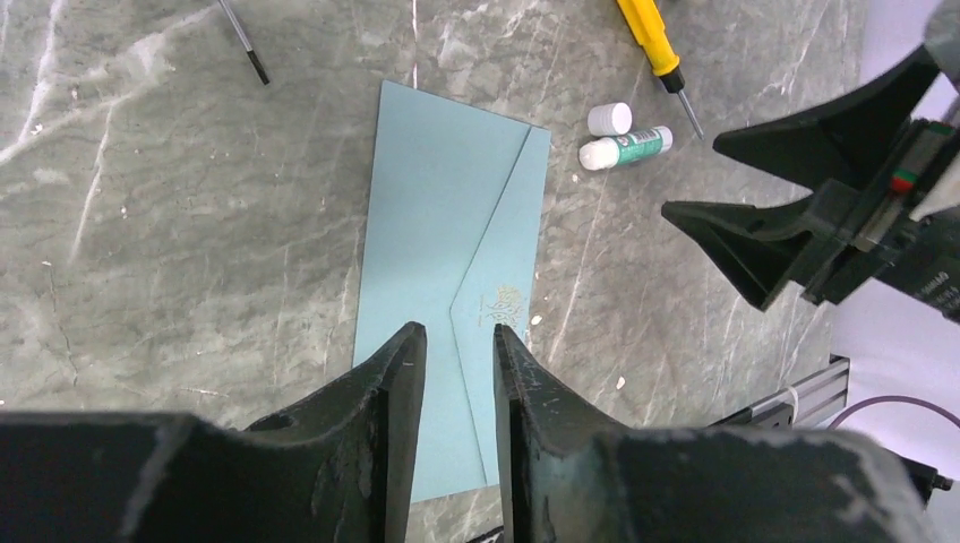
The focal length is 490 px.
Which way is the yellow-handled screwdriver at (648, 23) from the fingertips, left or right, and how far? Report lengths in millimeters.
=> My estimate is 115 millimeters to the right.
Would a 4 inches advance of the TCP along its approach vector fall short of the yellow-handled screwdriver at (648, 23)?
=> Yes.
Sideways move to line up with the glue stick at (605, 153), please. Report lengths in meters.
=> Probably 0.084 meters to the right.
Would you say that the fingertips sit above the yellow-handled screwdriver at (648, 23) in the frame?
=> No.
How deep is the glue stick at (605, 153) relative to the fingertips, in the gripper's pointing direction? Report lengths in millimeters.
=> 174 millimeters in the pointing direction.
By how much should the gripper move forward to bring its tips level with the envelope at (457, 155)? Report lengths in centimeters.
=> The envelope at (457, 155) is 13.5 centimeters ahead.
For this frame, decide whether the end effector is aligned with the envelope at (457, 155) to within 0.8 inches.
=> No.
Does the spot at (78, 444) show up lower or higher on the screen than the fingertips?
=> The spot at (78, 444) is lower in the shot.
